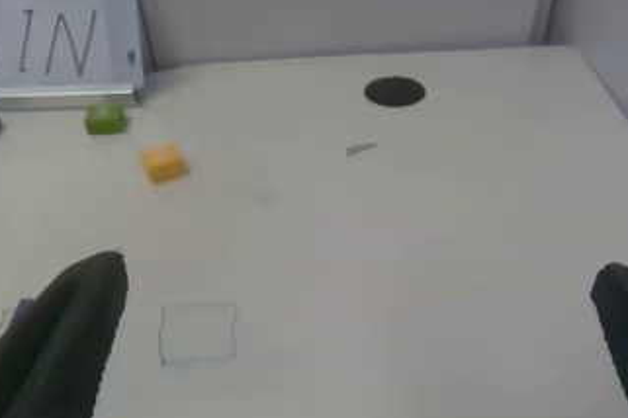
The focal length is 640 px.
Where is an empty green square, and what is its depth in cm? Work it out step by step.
Position in the image: (200, 331)
Edges: (159, 334), (235, 334)
Span in pixels = 235 - 159 = 76 px
Physical span ≈ 5.0 cm
Distance from the camera = focal length · physical span / span in pixels = 640 · 5.0 / 76 = 42.1 cm
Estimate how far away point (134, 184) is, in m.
0.528
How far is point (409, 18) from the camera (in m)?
0.646
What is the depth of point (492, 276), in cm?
43.2
